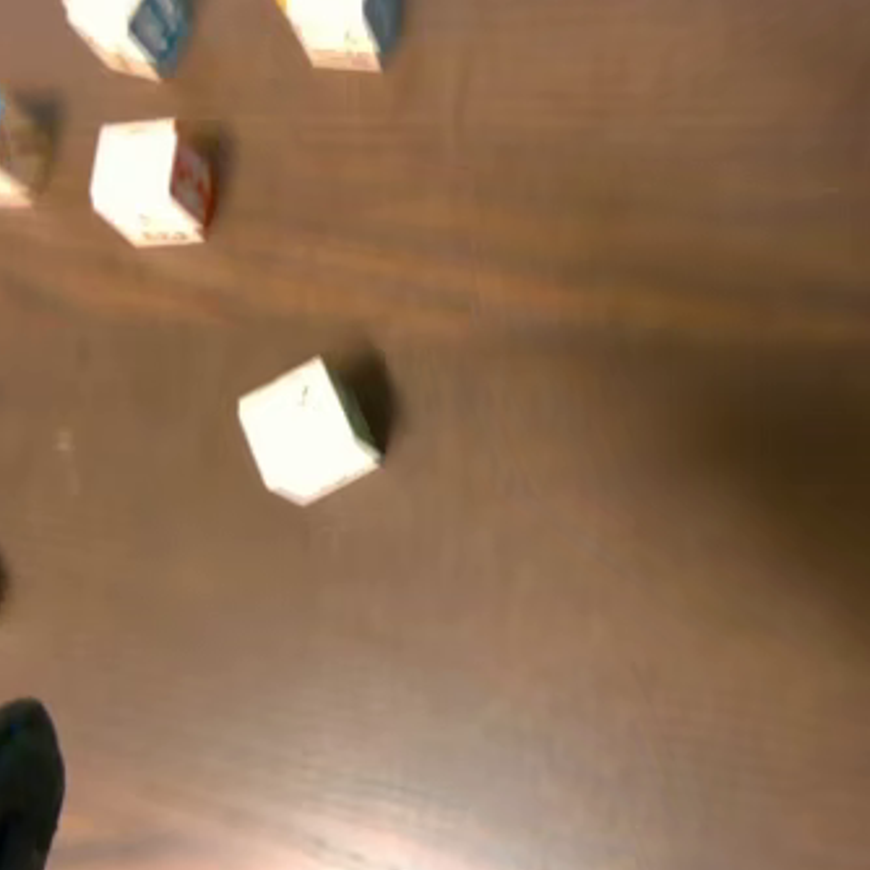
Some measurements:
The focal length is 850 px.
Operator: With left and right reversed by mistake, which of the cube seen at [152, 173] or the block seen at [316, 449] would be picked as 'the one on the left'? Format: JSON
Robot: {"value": "the block"}
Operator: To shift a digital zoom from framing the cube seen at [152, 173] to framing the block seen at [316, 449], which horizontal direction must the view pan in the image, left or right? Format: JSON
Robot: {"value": "right"}
